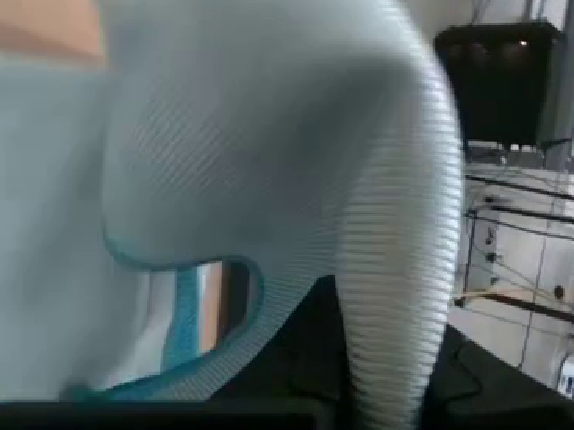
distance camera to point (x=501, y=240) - 2.8 metres
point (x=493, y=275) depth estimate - 2.9 metres
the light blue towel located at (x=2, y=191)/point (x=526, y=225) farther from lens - point (x=526, y=225)
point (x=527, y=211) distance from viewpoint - 2.8 metres
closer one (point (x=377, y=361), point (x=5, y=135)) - point (x=377, y=361)
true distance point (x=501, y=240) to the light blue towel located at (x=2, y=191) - 3.0 metres
